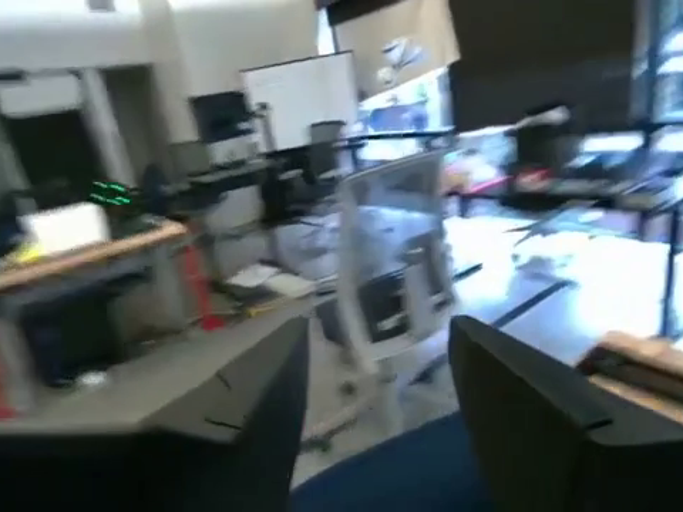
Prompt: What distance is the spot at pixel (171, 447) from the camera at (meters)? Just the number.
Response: 0.036

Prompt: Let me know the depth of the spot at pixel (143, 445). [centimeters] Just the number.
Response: 3.5

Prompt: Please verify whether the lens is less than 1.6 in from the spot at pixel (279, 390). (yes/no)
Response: no

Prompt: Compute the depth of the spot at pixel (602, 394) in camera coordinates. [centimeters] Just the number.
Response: 6.5

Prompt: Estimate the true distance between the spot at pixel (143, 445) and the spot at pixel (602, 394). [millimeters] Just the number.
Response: 61

